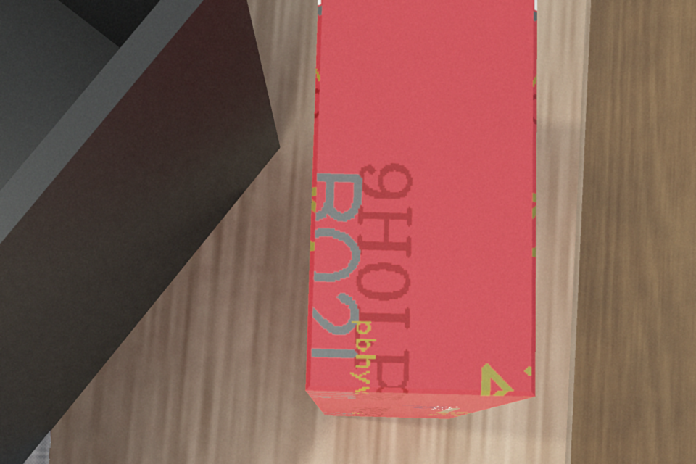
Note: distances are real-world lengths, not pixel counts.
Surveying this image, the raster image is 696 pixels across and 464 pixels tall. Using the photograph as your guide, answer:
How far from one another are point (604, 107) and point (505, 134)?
0.912 metres

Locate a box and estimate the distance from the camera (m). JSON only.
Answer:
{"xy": [423, 207], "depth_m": 0.229}

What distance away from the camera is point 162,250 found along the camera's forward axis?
383mm

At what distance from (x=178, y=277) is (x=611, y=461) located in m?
0.721

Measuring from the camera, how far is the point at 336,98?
0.762 feet

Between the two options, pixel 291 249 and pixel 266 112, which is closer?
pixel 266 112

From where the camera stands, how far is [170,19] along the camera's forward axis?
0.862 feet

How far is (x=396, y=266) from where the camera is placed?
0.228m

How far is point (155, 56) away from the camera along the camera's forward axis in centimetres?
26.1

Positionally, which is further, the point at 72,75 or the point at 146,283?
the point at 72,75

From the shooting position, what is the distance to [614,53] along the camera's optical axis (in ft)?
3.698

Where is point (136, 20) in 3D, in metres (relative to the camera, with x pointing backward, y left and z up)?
(-0.366, 0.058, 0.058)

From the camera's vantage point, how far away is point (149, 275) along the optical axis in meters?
0.391

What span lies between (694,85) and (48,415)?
838mm

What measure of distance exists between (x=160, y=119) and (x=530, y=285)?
0.104 m

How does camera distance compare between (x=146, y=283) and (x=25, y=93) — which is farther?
(x=25, y=93)

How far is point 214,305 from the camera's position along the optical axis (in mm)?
424

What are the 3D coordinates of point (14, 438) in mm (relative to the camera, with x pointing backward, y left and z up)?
(-381, 95, -59)
